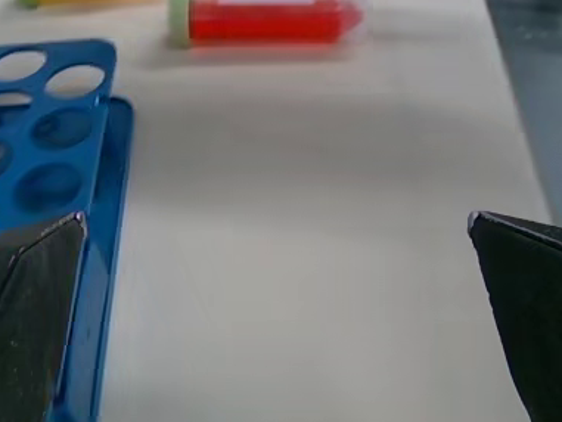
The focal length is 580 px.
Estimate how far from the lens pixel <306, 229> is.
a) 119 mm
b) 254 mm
b
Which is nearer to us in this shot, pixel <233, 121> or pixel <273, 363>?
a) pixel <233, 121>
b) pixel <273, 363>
b
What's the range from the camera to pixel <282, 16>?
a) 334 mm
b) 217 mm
a
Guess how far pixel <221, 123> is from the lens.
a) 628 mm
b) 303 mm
b
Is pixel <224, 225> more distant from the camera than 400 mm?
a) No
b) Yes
a
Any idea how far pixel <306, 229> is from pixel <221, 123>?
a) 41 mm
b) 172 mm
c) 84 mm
c
